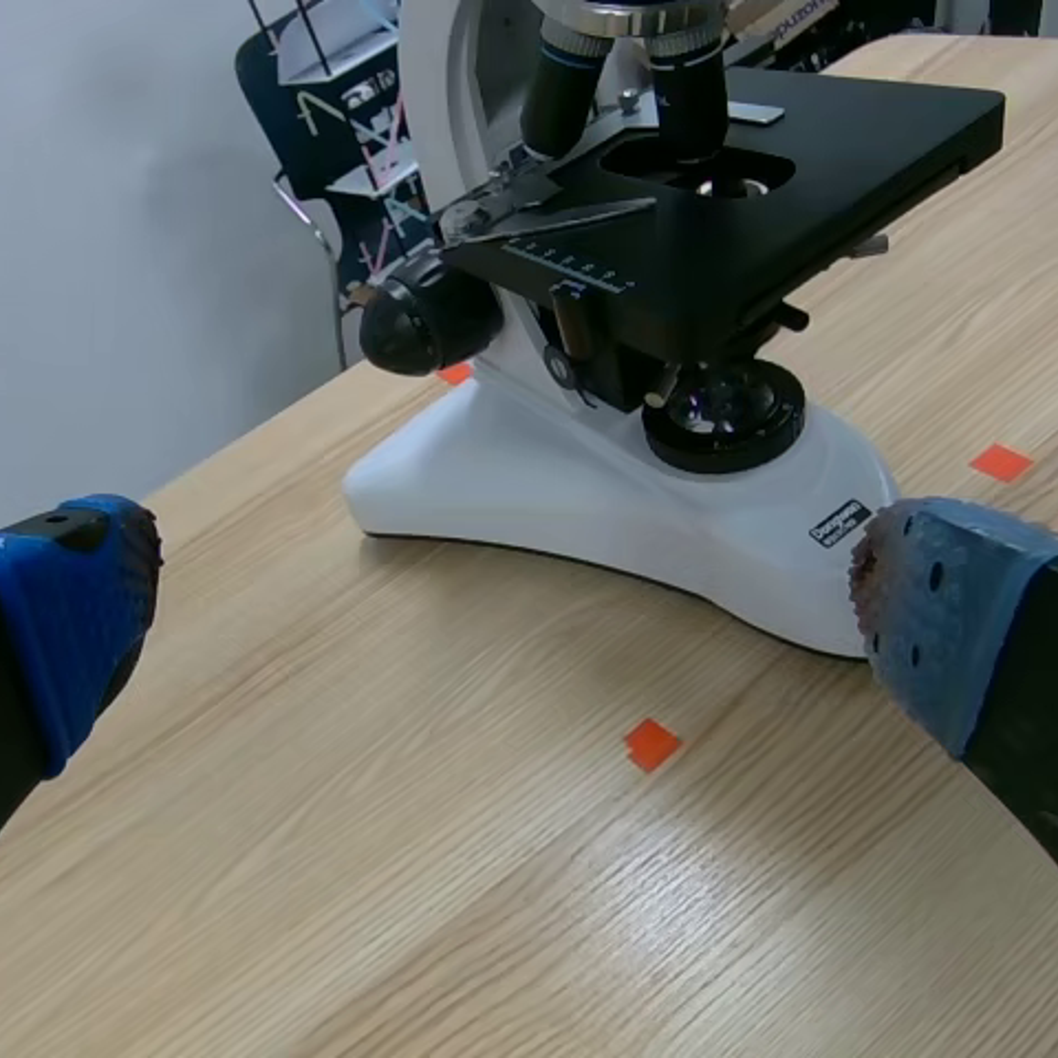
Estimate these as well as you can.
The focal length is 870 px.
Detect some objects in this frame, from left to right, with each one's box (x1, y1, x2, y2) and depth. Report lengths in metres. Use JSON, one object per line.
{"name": "white microscope", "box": [344, 0, 1003, 657], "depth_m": 0.278}
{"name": "orange tape square", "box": [626, 721, 683, 774], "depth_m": 0.350}
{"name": "orange tape square", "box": [970, 445, 1034, 483], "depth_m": 0.393}

